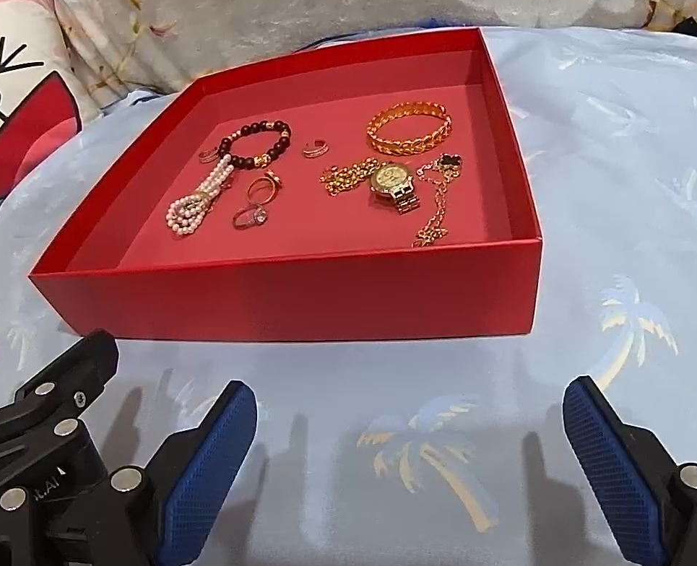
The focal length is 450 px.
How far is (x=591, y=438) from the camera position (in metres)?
0.084

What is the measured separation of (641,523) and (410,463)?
88 mm

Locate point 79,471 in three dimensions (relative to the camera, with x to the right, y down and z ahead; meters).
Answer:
(-0.067, 0.045, 0.088)

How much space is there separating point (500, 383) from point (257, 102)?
0.302m

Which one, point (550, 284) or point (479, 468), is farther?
point (550, 284)

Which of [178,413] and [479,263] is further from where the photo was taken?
[178,413]

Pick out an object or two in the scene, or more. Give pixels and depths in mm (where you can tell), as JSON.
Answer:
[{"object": "gold watch", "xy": [394, 184], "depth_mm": 226}, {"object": "gold chain", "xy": [435, 214]}, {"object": "pearl strand", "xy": [197, 199]}, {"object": "red tray", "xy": [291, 297], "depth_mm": 161}, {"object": "dark bead bracelet", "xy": [256, 142]}, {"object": "gold bangle", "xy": [409, 127]}]

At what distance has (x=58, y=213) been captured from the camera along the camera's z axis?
362 mm

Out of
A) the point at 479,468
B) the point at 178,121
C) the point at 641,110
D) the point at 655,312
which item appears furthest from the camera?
the point at 178,121

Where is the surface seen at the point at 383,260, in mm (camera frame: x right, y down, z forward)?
(11, -7, 142)

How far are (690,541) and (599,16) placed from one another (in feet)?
1.552

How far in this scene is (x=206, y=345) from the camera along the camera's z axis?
0.197m

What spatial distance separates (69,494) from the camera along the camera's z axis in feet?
0.286

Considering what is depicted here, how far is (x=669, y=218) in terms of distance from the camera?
18.3 cm

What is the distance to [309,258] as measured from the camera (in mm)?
147

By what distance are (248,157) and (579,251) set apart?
23.3 centimetres

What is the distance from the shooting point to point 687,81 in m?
0.243

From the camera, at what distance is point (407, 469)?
0.137 metres
